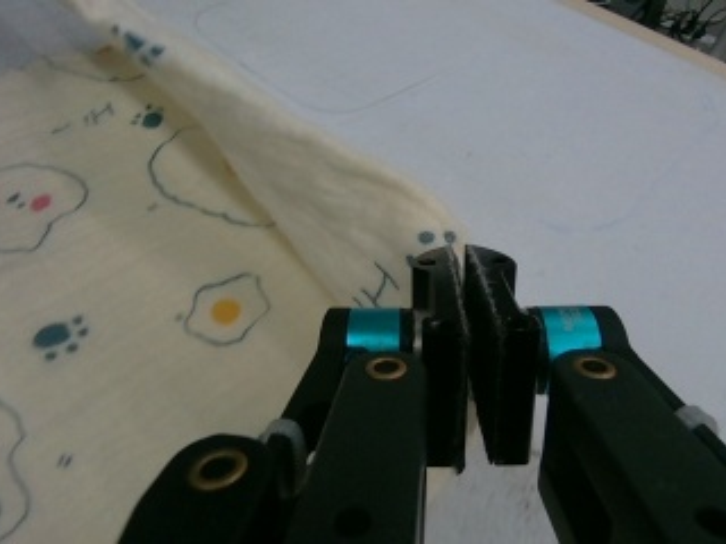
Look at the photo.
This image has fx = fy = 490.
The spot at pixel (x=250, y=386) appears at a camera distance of six inches.
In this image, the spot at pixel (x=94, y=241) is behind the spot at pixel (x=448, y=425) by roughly five inches.
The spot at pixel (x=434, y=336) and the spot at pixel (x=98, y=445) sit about five inches from each other.
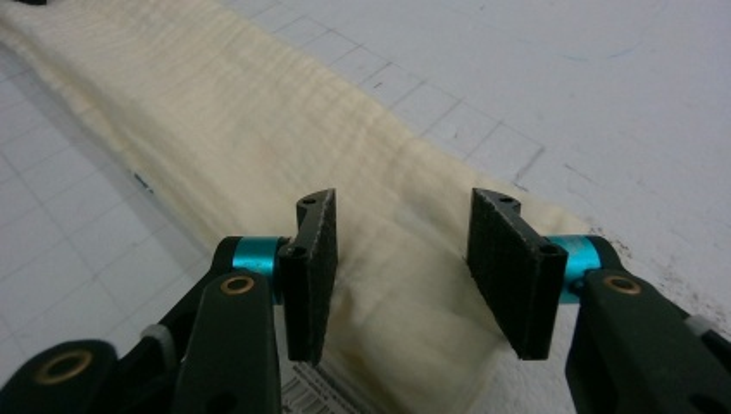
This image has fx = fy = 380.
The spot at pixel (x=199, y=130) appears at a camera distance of five inches.
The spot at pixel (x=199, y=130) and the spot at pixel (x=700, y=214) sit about seven inches from each other.
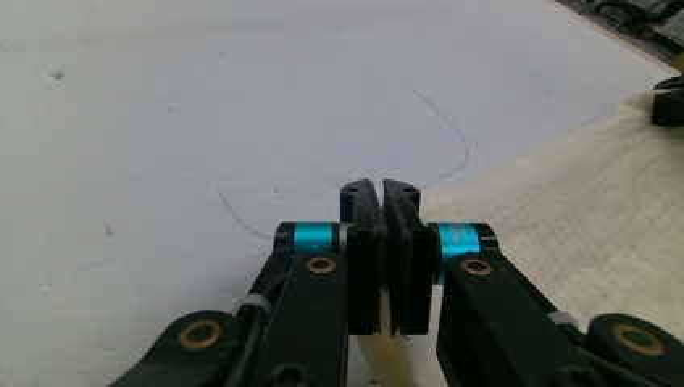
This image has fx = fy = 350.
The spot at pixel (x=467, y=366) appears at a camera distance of three inches.
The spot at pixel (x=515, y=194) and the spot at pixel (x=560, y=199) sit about one inch from each other.
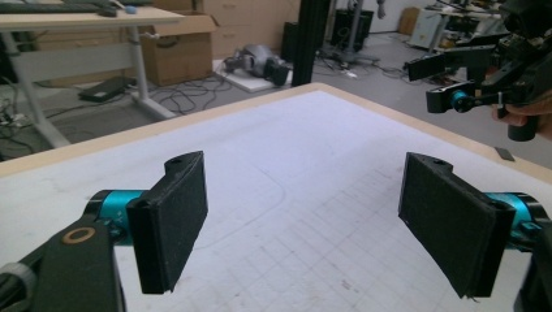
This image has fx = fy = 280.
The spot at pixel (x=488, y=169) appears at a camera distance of seventeen inches.
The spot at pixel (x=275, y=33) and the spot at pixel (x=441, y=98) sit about one hundred thirty-three inches from each other.
